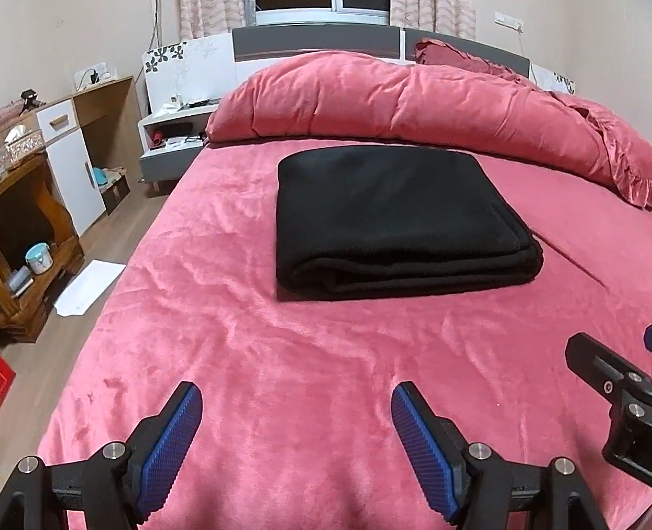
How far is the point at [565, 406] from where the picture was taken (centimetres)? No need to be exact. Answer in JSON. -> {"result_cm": 21}
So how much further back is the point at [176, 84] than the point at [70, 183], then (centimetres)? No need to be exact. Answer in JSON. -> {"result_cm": 45}
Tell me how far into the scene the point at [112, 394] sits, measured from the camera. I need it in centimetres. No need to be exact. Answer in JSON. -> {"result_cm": 21}
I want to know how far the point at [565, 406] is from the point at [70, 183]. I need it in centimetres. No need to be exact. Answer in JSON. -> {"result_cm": 167}
